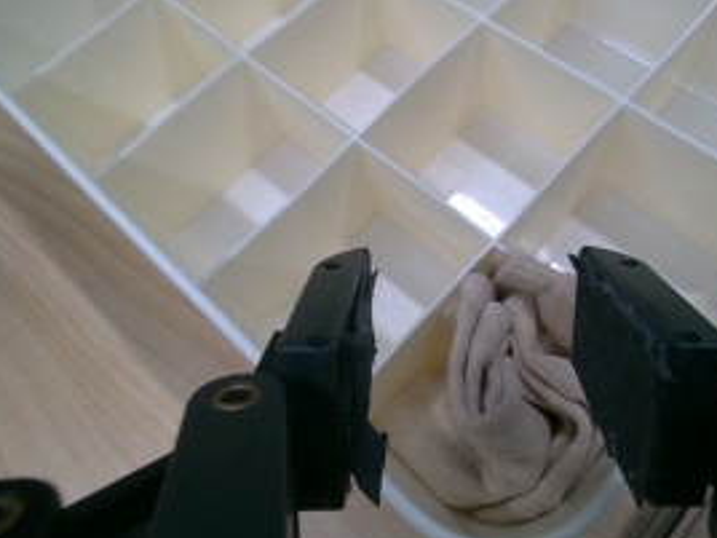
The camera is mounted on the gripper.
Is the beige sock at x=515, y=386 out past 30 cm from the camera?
Nope

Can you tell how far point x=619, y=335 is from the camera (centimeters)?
Roughly 7.9 cm from the viewpoint.

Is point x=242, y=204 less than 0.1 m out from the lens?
Nope

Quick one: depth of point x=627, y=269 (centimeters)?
Close to 8.7 cm.

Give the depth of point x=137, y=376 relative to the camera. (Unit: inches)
It's 8.9 in away.

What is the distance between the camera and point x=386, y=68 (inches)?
Approximately 10.0 in.

